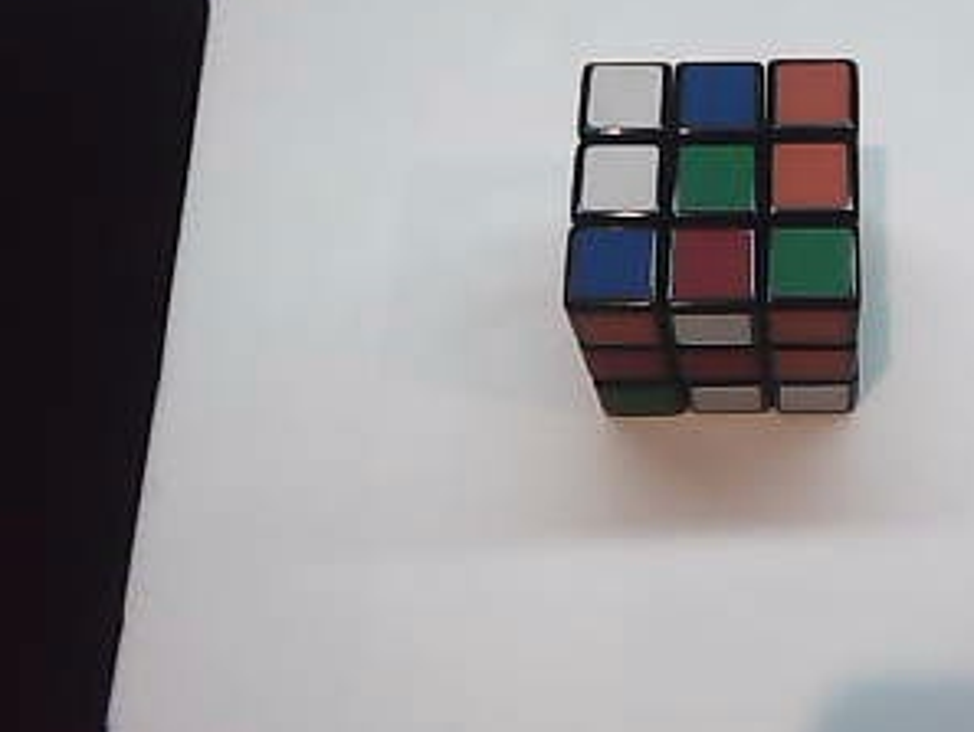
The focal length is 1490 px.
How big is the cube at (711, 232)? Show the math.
Actual span ≈ 7.7 cm
Endpoints: (709, 64), (715, 412)
Span in pixels = √((715 - 709)² + (412 - 64)²) = 348 px
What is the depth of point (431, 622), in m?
0.320
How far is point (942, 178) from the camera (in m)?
0.359
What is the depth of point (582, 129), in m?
0.302
